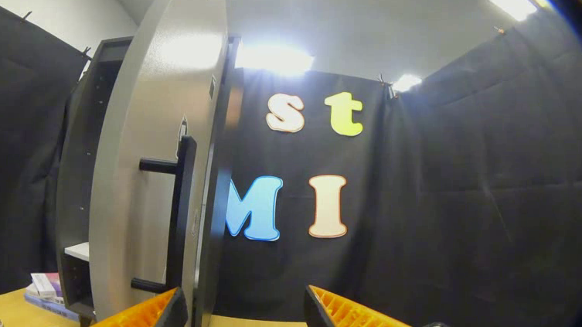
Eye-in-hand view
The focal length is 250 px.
(1) Give the depth of the point at 313,203 relative to the camera.
Solution: 102.4 centimetres.
(2) Please report the distance between the lens and the point at 382,165.
Solution: 108.9 centimetres.
(3) Quick one: depth of the point at 290,244?
Solution: 95.7 centimetres.
